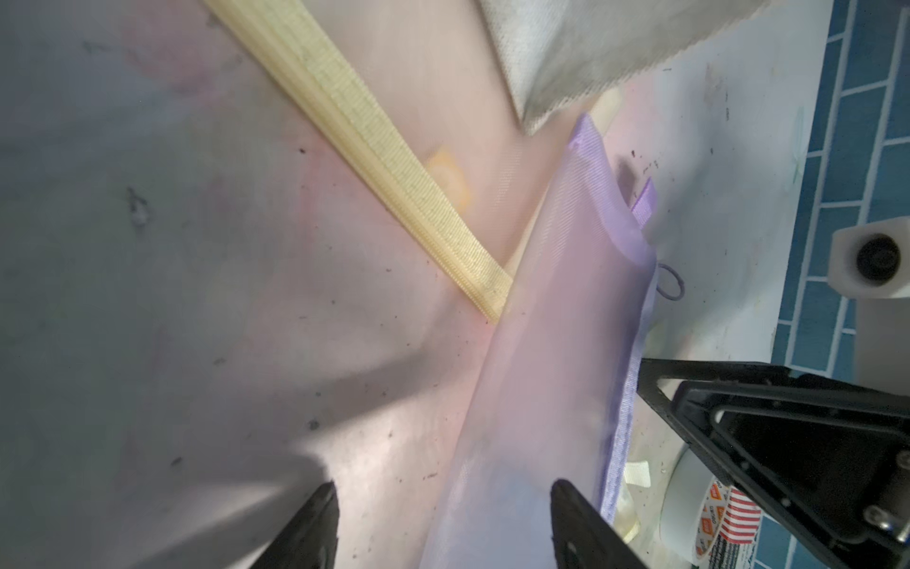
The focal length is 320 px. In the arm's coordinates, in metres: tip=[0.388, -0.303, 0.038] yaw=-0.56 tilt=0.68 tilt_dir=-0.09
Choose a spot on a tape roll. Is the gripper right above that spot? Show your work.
Tape roll: at (696, 496)
Where the gripper would land: (405, 444)
Error right in the picture: about 0.254 m
Error up in the picture: about -0.127 m
Picture right, in the arm's axes = (cos(yaw), sin(yaw)) = (cos(-0.56), sin(-0.56)) = (0.847, -0.531)
Picture up, in the arm's axes = (-sin(yaw), cos(yaw)) = (0.531, 0.847)
Move = error right * picture right + error up * picture up = 0.254 * (0.847, -0.531) + (-0.127) * (0.531, 0.847) = (0.148, -0.242) m
Target = tip + move = (0.388, -0.303) + (0.148, -0.242) = (0.536, -0.545) m
Distance to move = sqrt(0.148^2 + (-0.242)^2) = 0.284 m
Lined up (within 0.02 m)? 0.284 >= 0.02, so no
